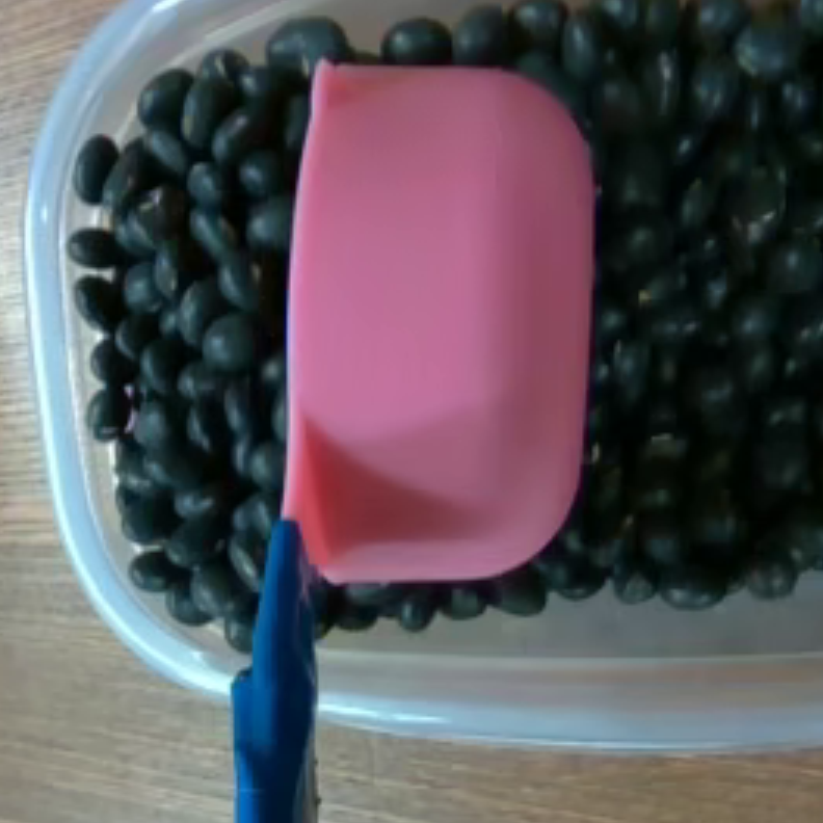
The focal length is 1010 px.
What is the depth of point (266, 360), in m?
0.154
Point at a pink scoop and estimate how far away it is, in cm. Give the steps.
Location: (444, 197)
Edge pixels: (432, 577), (446, 69)
Apparent size = √((446 - 432)² + (577 - 69)²) = 508 px
True size ≈ 6.5 cm
Depth = focal length × true size / apparent size = 1010 × 6.5 / 508 = 12.9 cm
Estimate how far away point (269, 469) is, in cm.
15.5
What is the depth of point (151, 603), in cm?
17.0
